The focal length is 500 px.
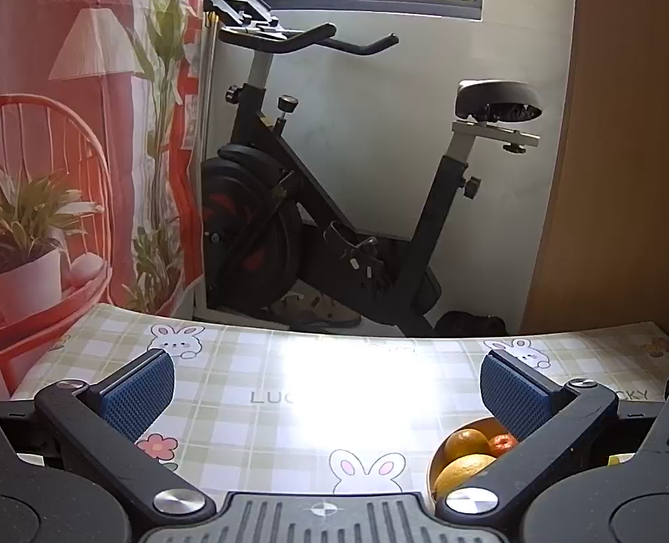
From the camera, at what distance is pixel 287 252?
137.1cm

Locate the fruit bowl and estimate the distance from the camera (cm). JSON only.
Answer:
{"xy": [459, 437], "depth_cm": 43.2}

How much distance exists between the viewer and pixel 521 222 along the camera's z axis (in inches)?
55.72

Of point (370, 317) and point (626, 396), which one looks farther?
point (370, 317)

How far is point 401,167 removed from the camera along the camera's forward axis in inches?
58.06

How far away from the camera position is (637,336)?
67.3 centimetres

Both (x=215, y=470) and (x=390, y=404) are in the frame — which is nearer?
(x=215, y=470)

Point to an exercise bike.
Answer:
(335, 201)

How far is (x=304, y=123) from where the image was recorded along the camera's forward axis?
1.529 meters

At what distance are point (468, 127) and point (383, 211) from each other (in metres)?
0.546

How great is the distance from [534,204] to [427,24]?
60.6 centimetres

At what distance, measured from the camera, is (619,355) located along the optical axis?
62.6cm

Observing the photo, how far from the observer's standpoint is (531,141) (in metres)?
0.996

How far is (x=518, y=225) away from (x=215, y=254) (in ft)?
3.004

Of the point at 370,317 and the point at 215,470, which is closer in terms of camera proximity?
the point at 215,470

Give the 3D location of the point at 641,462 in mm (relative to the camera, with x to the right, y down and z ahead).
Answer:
(48, 31, 63)

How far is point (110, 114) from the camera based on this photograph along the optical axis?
30.27 inches

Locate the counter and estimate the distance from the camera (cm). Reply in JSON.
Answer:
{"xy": [268, 387], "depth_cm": 55.1}

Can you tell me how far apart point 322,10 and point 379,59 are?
248 mm

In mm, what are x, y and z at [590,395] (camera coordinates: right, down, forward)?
(54, 27, 93)
